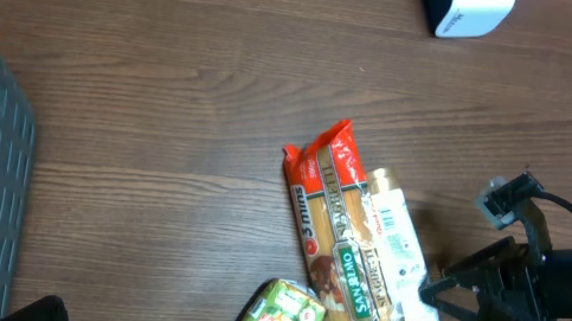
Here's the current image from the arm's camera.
1. When you look at this photo, can you tell me which of the two, the spot at (50, 174) or the spot at (149, 51), is positioned farther away from the camera that took it? Format: JSON
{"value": "spot at (149, 51)"}
2. The spot at (567, 231) is how far from the camera in cm? Format: JSON
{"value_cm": 49.2}
3. I want to know how far the spot at (336, 293) is from the camera. (Unit: cm) Format: JSON
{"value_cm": 36.5}
4. What distance is the spot at (79, 254) from the camera at in cm? Format: JSON
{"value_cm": 35.8}
5. I'd like the distance from the camera to the spot at (107, 25). (Unit: cm) Format: JSON
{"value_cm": 43.1}
6. Give me the range from the camera to the spot at (354, 270). (Unit: cm) Format: JSON
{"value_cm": 36.5}
